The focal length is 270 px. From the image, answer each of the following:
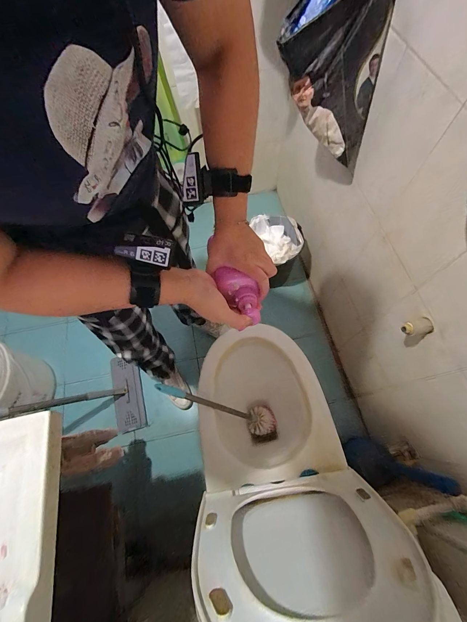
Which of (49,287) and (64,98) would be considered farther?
(49,287)

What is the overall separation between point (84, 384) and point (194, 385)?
515 millimetres

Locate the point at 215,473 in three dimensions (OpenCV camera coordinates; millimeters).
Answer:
(-44, 411, 678)

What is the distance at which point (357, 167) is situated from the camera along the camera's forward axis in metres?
0.77

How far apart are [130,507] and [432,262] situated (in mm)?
1174

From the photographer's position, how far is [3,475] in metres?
0.37

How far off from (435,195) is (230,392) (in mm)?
689

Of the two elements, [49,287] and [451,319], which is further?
[451,319]

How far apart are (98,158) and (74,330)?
127.7 cm

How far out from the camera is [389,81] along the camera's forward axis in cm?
58.8

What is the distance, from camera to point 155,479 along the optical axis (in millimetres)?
1006

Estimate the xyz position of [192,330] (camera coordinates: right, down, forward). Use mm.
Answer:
(-190, 92, 1249)

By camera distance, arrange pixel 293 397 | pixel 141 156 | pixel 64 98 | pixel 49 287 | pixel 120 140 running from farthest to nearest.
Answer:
pixel 293 397
pixel 141 156
pixel 49 287
pixel 120 140
pixel 64 98

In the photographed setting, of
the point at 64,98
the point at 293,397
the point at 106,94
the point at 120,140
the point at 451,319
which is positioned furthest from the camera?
the point at 293,397

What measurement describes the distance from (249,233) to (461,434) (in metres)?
0.65

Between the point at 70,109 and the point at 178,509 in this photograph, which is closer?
the point at 70,109

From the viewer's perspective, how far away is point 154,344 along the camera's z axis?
37.04 inches

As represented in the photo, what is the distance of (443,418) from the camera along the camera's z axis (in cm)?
64.3

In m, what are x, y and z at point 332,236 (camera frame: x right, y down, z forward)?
(0.378, -0.284, 1.022)

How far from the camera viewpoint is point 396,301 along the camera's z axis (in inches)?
28.28

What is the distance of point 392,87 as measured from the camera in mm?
585

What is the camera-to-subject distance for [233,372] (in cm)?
80.7

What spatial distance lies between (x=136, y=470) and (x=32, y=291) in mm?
971
